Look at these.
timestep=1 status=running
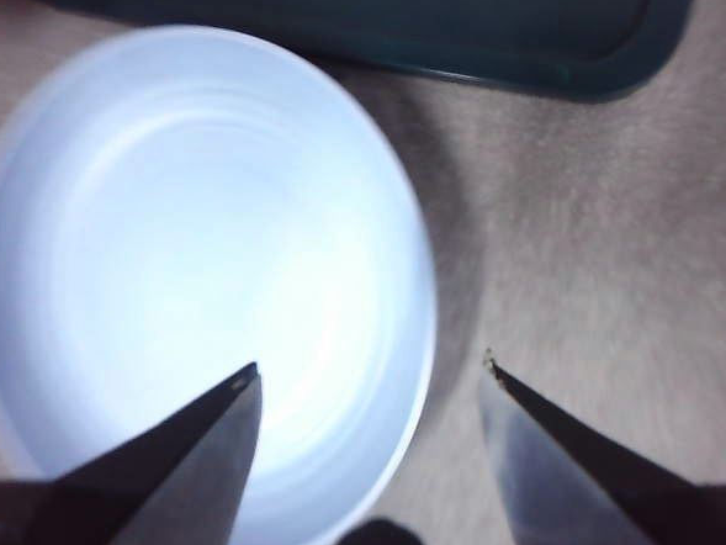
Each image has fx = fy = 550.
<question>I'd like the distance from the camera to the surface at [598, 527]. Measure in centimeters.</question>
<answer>7.9cm</answer>
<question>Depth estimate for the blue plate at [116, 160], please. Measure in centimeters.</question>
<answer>22.9cm</answer>
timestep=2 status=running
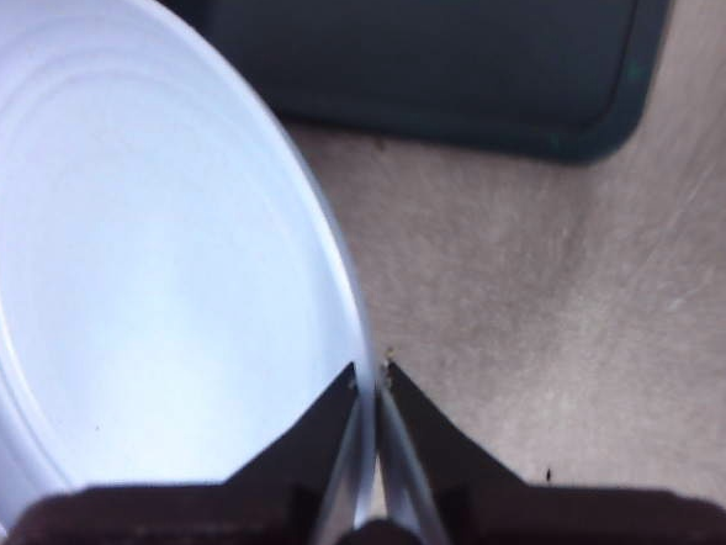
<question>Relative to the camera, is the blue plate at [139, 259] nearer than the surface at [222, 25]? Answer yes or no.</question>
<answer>yes</answer>
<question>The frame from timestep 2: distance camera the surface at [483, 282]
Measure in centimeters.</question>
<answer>25.2cm</answer>
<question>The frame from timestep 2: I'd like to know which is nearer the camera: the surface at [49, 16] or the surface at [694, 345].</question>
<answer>the surface at [49, 16]</answer>
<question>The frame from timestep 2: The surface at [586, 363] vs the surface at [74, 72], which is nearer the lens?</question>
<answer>the surface at [74, 72]</answer>
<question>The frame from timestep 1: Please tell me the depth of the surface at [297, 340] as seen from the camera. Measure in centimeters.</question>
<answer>21.7cm</answer>
